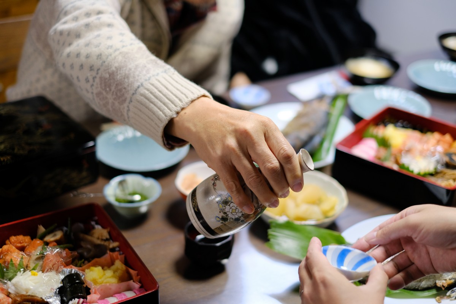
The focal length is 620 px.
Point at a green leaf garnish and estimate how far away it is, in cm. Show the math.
Position in the image: (298, 237)
Edge pixels: (268, 237), (343, 237)
Span in the image = 343 - 268 = 75 px
True span ≈ 9.8 cm
Distance from the camera = focal length * true span / span in the image = 620 * 9.8 / 75 = 81.0 cm
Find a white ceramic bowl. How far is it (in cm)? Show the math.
Position in the image: (326, 189)
Edge pixels: (266, 221), (342, 187)
Span in the image = sqrt((342 - 266)^2 + (221 - 187)^2) = 83 px
True span ≈ 11.9 cm
Distance from the camera = focal length * true span / span in the image = 620 * 11.9 / 83 = 88.9 cm
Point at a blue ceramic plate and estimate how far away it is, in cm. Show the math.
Position in the image: (134, 151)
Edge pixels: (96, 144), (182, 158)
Span in the image = sqrt((182 - 96)^2 + (158 - 144)^2) = 87 px
True span ≈ 14.1 cm
Distance from the camera = focal length * true span / span in the image = 620 * 14.1 / 87 = 100.5 cm
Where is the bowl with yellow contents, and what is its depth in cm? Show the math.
Position in the image: (311, 202)
Edge pixels: (263, 219), (345, 190)
Span in the image = sqrt((345 - 263)^2 + (219 - 190)^2) = 87 px
True span ≈ 12.1 cm
Distance from the camera = focal length * true span / span in the image = 620 * 12.1 / 87 = 86.2 cm
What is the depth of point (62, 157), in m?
0.82
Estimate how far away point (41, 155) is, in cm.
80.9
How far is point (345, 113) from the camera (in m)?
1.16
